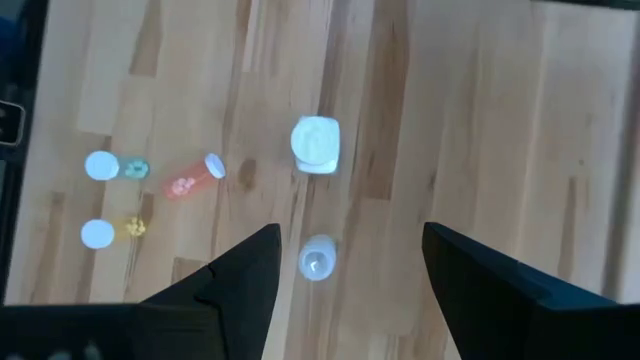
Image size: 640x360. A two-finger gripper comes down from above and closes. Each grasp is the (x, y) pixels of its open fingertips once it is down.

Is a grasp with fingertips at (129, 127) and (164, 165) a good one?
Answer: No

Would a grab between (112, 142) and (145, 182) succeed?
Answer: Yes

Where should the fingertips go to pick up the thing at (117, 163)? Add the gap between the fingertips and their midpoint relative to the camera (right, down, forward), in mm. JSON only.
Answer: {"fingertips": [[120, 190], [124, 144]], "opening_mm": 46, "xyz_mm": [-202, -14, 318]}

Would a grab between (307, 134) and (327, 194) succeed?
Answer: No

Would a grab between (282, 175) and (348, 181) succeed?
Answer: No

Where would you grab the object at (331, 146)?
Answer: [[284, 143], [350, 145]]

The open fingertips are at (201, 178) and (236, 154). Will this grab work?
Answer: Yes

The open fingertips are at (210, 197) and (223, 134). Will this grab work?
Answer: Yes

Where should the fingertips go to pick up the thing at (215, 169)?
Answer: [[206, 173], [232, 159]]

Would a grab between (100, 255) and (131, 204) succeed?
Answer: Yes

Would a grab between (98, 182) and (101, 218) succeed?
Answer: No

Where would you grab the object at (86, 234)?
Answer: [[111, 207], [120, 252]]

